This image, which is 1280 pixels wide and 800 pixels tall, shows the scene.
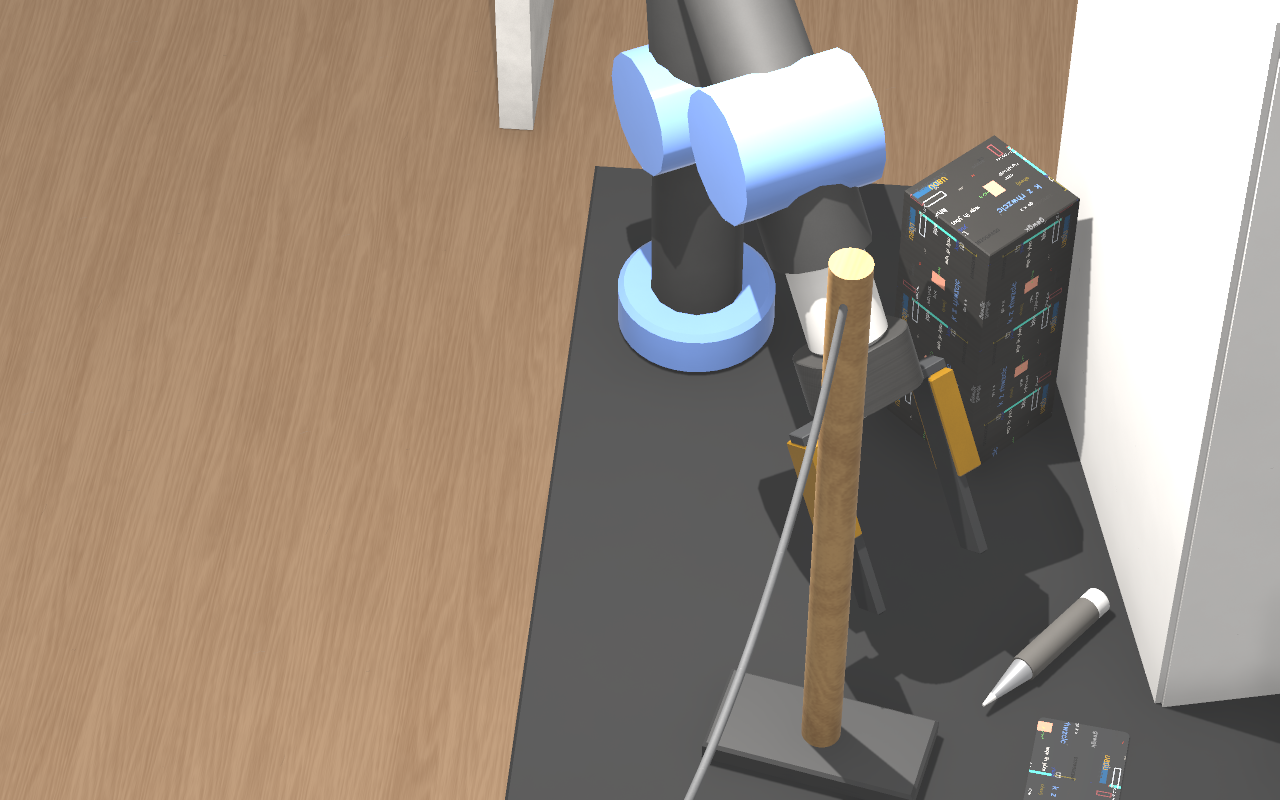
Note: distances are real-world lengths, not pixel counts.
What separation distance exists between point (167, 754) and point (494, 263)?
0.614m

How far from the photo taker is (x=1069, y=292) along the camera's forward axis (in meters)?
2.189

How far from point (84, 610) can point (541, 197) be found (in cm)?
62.3

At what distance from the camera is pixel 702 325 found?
2239mm

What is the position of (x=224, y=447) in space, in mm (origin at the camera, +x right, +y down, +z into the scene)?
(-364, 42, 3063)

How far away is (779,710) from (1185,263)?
36.8 centimetres

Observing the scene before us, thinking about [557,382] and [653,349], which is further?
[557,382]

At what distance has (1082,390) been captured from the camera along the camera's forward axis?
2182 millimetres

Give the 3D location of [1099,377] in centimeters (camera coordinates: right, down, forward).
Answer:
(28.0, -1.4, 213.2)

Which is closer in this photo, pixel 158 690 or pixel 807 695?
pixel 807 695

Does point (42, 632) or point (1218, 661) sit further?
point (42, 632)

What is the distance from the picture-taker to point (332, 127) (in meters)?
3.341

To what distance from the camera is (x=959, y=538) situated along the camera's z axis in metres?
2.054

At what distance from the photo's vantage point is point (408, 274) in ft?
10.523

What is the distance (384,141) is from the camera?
3328 millimetres

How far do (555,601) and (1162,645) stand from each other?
0.368 metres

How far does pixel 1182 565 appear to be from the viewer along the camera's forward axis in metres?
1.984
